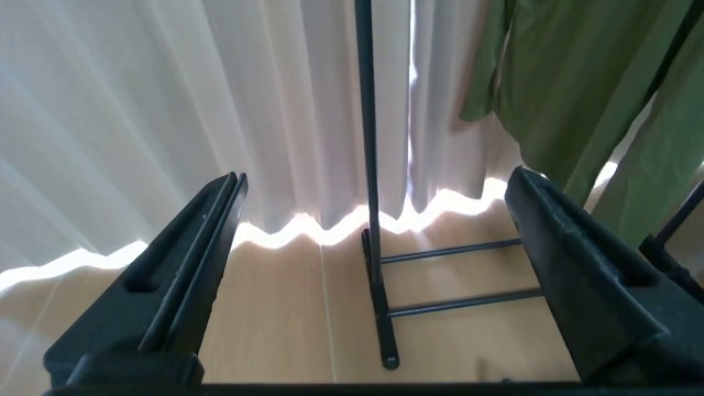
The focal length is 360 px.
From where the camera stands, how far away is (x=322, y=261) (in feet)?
3.296

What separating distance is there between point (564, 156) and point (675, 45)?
23.5cm

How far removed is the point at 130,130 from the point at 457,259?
85.1 cm

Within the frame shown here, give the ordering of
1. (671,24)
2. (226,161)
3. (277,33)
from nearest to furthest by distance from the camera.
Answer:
(671,24), (277,33), (226,161)

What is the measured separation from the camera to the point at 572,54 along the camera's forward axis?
0.519m

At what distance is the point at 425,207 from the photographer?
1.021 m

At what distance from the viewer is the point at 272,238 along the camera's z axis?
1.048 meters

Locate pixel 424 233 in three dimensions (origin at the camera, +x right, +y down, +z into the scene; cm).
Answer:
(21.8, 10.0, 103.8)

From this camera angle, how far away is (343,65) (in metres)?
0.721

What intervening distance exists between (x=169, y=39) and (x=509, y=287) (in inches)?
36.72

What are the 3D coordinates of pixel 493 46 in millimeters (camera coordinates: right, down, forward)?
(263, -278, 646)

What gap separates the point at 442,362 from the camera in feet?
2.603

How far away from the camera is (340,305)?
2.979 ft

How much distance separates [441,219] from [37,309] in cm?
119.4

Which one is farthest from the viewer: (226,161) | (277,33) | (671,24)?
(226,161)

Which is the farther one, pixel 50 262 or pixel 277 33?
pixel 50 262

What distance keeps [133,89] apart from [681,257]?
53.31 inches

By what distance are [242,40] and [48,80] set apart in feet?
1.236

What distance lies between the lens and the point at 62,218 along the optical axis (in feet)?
2.998

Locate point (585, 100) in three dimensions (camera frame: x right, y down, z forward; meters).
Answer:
(0.358, -0.149, 0.533)

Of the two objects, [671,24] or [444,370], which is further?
[444,370]

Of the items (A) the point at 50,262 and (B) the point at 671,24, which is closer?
(B) the point at 671,24

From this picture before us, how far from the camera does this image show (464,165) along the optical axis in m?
0.943
